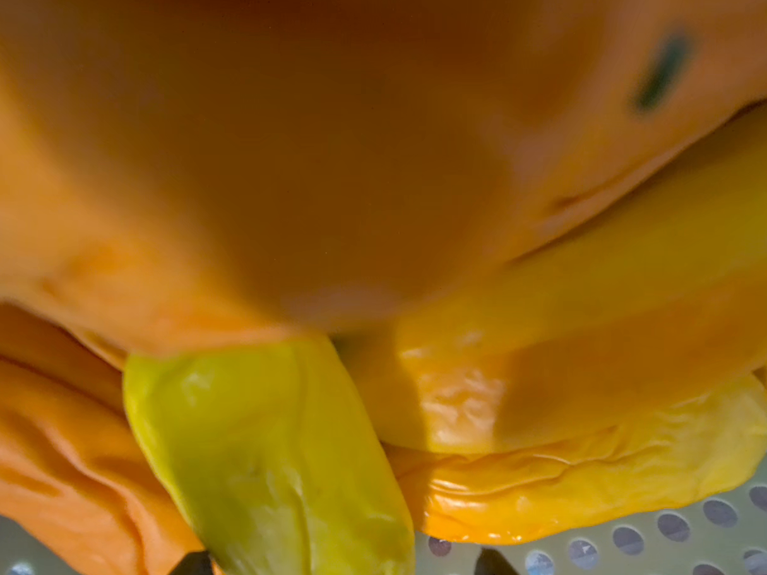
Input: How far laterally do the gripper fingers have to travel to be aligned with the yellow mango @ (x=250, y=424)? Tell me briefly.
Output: I'd say 1.6 centimetres to the left.
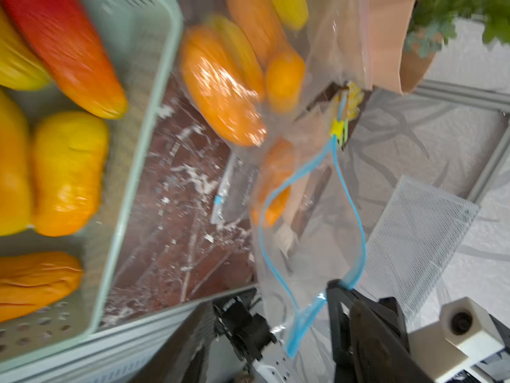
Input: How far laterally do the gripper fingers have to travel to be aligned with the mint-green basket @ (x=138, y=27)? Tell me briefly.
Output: I'd say 14.4 centimetres to the left.
